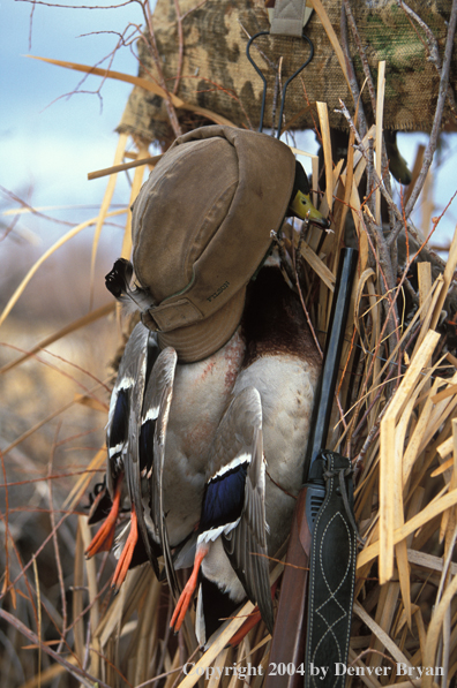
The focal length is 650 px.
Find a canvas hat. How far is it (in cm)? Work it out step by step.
Location: (207, 232)
Edges: (179, 356), (239, 130)
Span in pixels = √((239 - 179)² + (356 - 130)²) = 234 px
Real span ≈ 26.0 cm
Depth = focal length · real span / span in pixels = 650 · 26.0 / 234 = 72.2 cm
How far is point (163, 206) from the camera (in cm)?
70.6
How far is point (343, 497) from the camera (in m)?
0.70
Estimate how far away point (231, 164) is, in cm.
71.4
